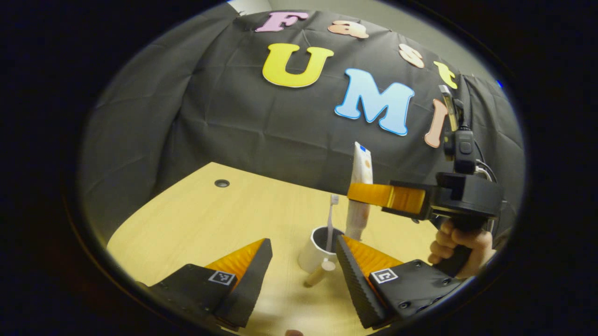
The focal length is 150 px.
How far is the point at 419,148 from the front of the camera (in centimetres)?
62.2

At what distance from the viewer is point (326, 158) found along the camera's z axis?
707 mm

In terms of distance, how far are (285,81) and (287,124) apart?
259 mm

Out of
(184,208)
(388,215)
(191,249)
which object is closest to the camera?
(191,249)

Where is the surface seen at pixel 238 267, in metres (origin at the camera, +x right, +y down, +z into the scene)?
(-0.045, 0.078, 0.082)

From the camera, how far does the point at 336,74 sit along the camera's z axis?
56.5cm

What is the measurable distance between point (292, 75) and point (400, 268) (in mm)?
810

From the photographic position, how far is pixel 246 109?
0.638 meters

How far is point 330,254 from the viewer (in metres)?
0.231

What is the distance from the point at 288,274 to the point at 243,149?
25.72 inches

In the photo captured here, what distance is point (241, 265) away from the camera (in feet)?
0.276

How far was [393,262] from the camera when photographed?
0.248 ft

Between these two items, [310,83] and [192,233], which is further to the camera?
[310,83]

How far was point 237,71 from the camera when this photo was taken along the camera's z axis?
56.0cm

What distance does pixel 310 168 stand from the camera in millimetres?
728

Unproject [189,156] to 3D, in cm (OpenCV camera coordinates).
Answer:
(-68.1, -11.8, 72.9)

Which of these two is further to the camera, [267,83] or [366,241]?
[267,83]

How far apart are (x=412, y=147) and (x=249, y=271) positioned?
88.4cm

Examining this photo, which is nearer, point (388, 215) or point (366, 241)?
point (366, 241)

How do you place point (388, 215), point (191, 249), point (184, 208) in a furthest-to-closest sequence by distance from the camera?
point (388, 215) > point (184, 208) > point (191, 249)

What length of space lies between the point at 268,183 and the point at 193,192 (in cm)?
31.4

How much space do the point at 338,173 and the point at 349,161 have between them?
3.55 inches

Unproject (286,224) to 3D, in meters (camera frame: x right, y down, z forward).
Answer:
(-0.042, 0.172, 0.414)
